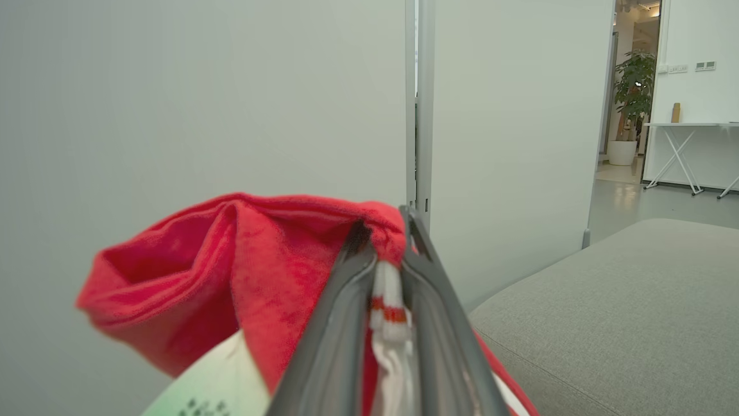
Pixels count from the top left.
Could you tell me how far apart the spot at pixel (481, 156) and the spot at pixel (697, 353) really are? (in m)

0.598 meters

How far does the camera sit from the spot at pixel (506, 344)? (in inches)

20.2 inches

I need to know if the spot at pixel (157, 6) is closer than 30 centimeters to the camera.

no

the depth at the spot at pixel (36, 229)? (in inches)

16.3 inches

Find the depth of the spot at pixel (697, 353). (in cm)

41.5 centimeters

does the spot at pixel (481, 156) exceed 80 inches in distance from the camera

no

